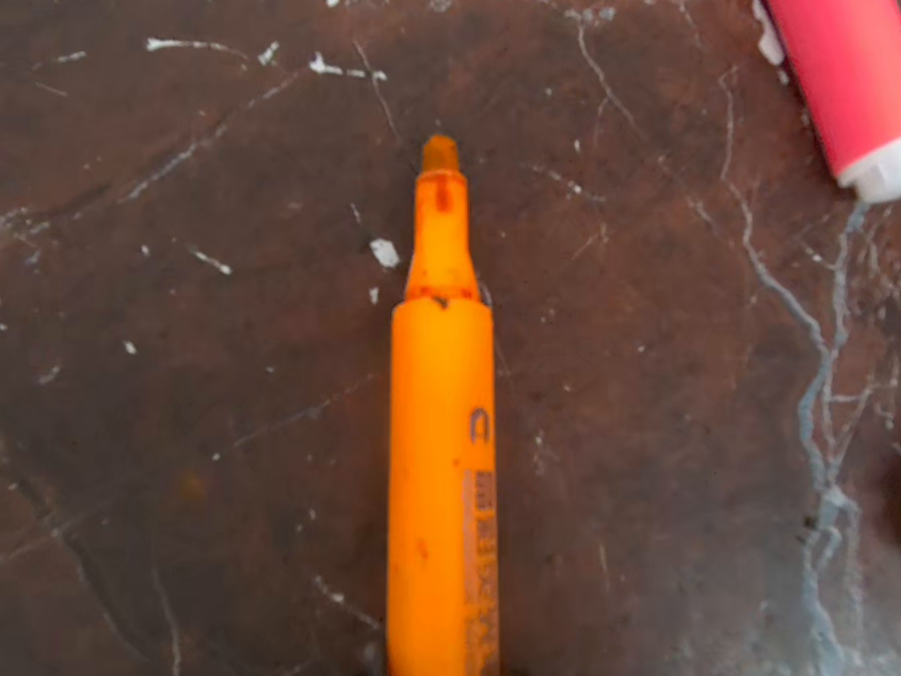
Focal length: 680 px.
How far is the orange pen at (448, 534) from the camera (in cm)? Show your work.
True size ≈ 1.4 cm
Edges: (389, 534), (495, 535)
Size in pixels = √((495 − 389)² + (535 − 534)²) = 106 px
Distance = focal length × true size / size in pixels = 680 × 1.4 / 106 = 9.0 cm
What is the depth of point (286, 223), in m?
0.113
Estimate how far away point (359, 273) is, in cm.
11.1
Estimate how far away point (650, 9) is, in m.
0.117
